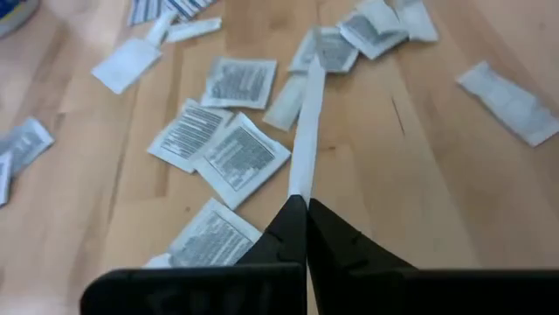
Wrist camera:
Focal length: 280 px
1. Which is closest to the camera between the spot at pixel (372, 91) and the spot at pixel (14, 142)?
the spot at pixel (372, 91)
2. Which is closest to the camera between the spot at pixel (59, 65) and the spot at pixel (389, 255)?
the spot at pixel (389, 255)
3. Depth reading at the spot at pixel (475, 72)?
18.3 centimeters
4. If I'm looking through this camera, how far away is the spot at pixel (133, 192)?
20.5 centimeters
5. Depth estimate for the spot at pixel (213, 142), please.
20.8 centimeters
